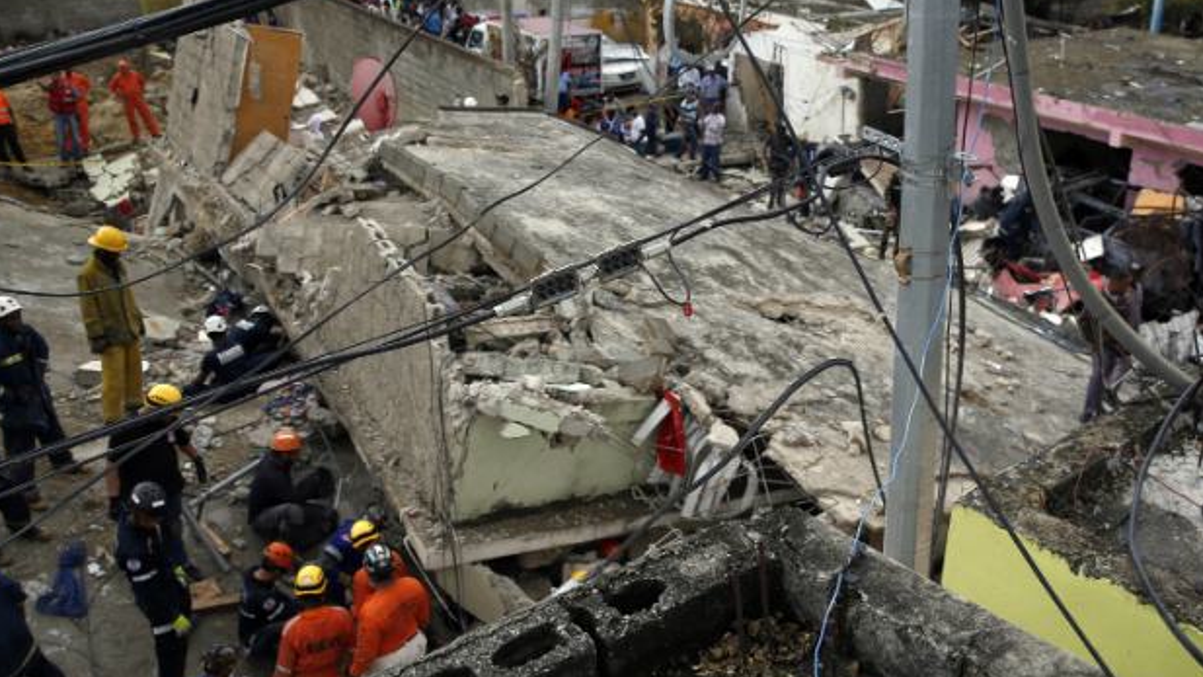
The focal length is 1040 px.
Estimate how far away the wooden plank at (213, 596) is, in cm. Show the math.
Edges: (191, 604), (239, 595)
Actual size ≈ 32.6 cm
Apparent size = √((239 − 191)² + (604 − 595)²) = 49 px
Distance = focal length × actual size ÷ apparent size = 1040 × 32.6 ÷ 49 = 691.9 cm
